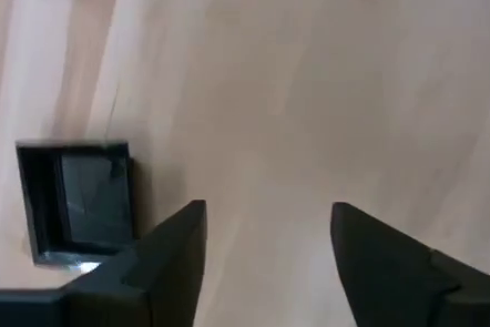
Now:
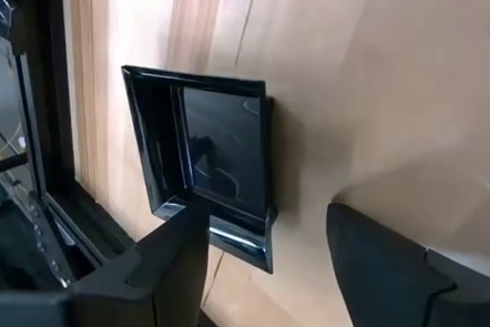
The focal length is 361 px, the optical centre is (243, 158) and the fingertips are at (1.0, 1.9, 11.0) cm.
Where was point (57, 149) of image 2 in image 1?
out of view
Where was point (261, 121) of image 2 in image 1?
[127, 174]
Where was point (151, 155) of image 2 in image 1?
[38, 211]
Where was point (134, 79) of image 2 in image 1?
[25, 151]
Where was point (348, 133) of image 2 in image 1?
[180, 173]
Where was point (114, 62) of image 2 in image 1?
out of view
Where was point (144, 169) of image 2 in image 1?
[31, 224]
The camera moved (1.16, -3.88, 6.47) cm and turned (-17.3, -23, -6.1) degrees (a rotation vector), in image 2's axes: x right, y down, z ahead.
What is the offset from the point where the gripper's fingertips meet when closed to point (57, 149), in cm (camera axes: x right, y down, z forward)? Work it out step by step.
Same point in image 1: out of view, so can't triangulate
Depth ≈ 22.2 cm
Right of the camera ≈ -11.6 cm
Down from the camera ≈ -0.6 cm
From the fingertips = (right, down, depth) − fingertips = (-11.6, -0.6, 22.2) − (1.0, 1.9, 11.0) = (-12.6, -2.5, 11.2) cm
Between the fingers? no
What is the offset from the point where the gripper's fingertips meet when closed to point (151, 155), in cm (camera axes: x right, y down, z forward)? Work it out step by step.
Same point in image 1: (38, 211)
Lens distortion: small
Without the rotation = (38, 211) rotated by (17.3, 23, 6.1) degrees = (203, 88)
Parallax in y = 88 − 155 = -67 px
Pixels from centre = 88 − 158 = -70 px
Depth = (focal length × move down − pixels from centre × move ahead) ÷ parallax = (361 × (-3.88) − (-70) × 6.47) ÷ (-67) = (-1400.68 − (-452.9)) ÷ (-67) = -947.78 ÷ (-67) = 14.1 cm
Right of the camera = (x − centre x) × depth ÷ focal length = (151 − 243) × 14.1 ÷ 361 = -3.6 cm
Down from the camera = (y − centre y) × depth ÷ focal length = (155 − 158) × 14.1 ÷ 361 = -0.1 cm
From the fingertips = (right, down, depth) − fingertips = (-3.6, -0.1, 14.1) − (1.0, 1.9, 11.0) = (-4.6, -2.0, 3.1) cm
Between the fingers? no
